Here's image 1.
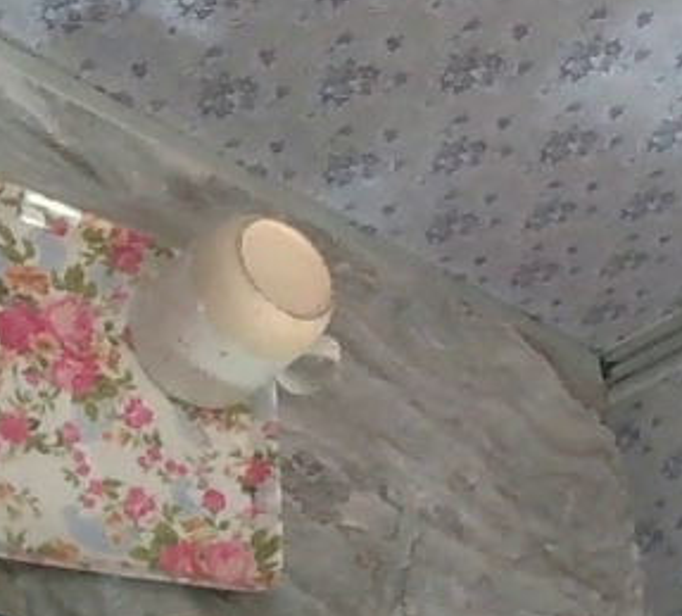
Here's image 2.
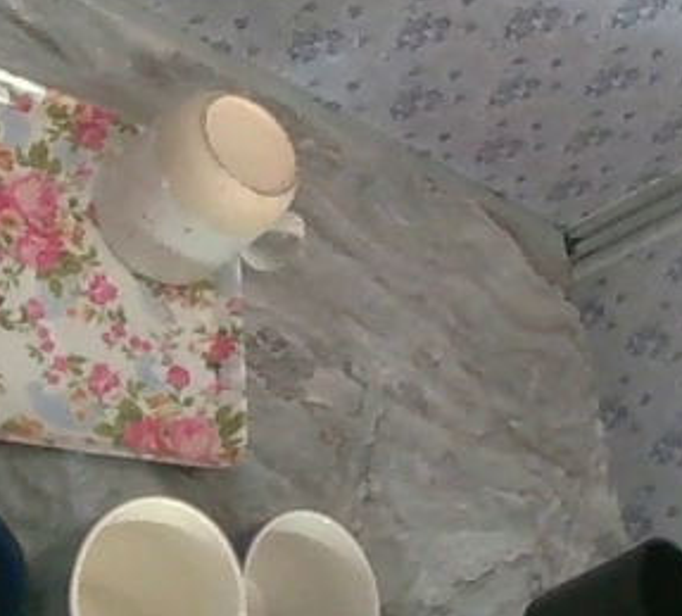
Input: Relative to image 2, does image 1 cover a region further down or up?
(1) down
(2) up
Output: 2
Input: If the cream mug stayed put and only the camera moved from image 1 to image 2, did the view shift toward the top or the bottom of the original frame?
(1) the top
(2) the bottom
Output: 2
